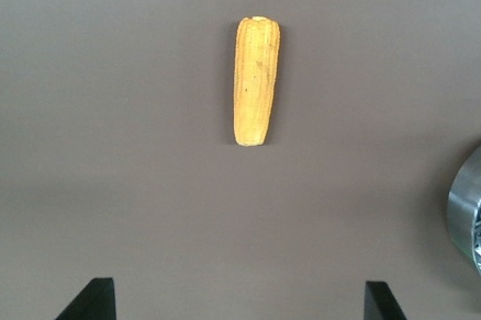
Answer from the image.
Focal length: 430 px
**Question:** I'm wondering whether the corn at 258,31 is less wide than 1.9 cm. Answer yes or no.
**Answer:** No

